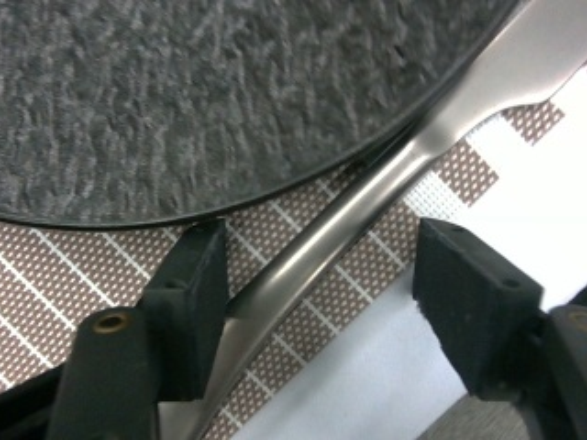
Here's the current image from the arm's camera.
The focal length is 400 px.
(1) Let me know the depth of the plate near (129,99). Measure in millimetres.
Solution: 94mm
(2) Guess how far the knife near (342,220) is from the lens. Measure in millimetres.
Solution: 103mm
(3) distance the plate near (129,99) and the knife near (342,220)
Measure in millimetres.
Solution: 60mm
(4) whats closer to the camera pixel (448,286) or pixel (542,70)
Solution: pixel (448,286)
(5) depth from camera for pixel (103,98)
Measure in millimetres.
Solution: 95mm
(6) How far apart, point to point, are pixel (358,74) and pixel (121,66)? Measure in millimetres.
Solution: 56mm
(7) I want to know how far pixel (358,74) is from the camera. Measure in millimetres.
Solution: 89mm
